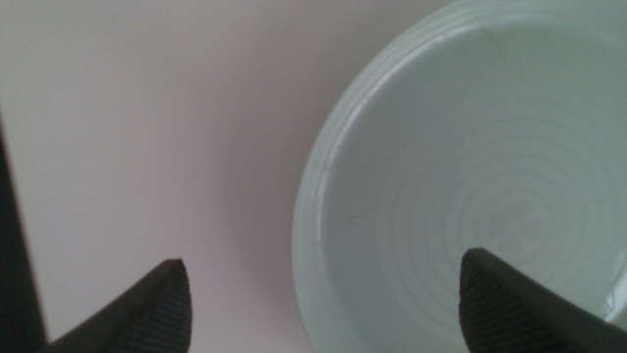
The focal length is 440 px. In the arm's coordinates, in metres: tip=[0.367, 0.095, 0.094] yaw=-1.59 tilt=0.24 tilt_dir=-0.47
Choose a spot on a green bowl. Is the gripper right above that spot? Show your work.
Green bowl: pixel (460, 186)
Where the gripper would land: (309, 234)
Offset right in the image ≈ 0.064 m
Offset up in the image ≈ 0.015 m
Image right, in the arm's axes = (cos(yaw), sin(yaw)) = (cos(-1.59), sin(-1.59)) = (-0.019, -1.000)
Image up, in the arm's axes = (-sin(yaw), cos(yaw)) = (1.000, -0.019)
Move = offset right × image right + offset up × image up = 0.064 × (-0.019, -1.000) + 0.015 × (1.000, -0.019) = (0.014, -0.064) m
Target = tip + move = (0.367, 0.095) + (0.014, -0.064) = (0.381, 0.031) m
Length of the move = √(0.014² + (-0.064)²) = 0.066 m
Lined up (within 0.02 m)? 0.066 ≥ 0.02, so no
